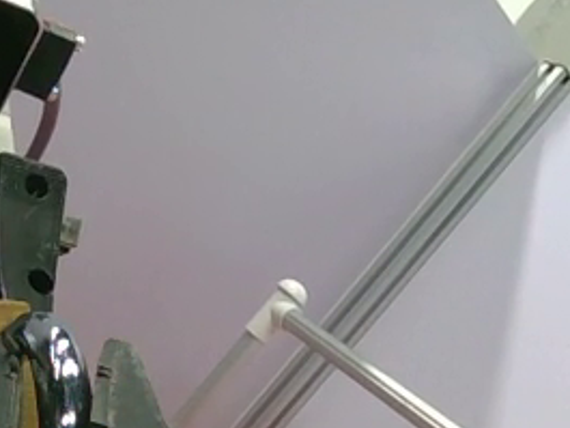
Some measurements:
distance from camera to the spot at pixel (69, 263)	0.88 metres
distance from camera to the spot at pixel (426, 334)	1.09 metres
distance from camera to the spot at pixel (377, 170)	1.11 metres
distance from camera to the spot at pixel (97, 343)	0.92 metres
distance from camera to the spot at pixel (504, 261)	1.10 metres
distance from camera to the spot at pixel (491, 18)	1.16 metres
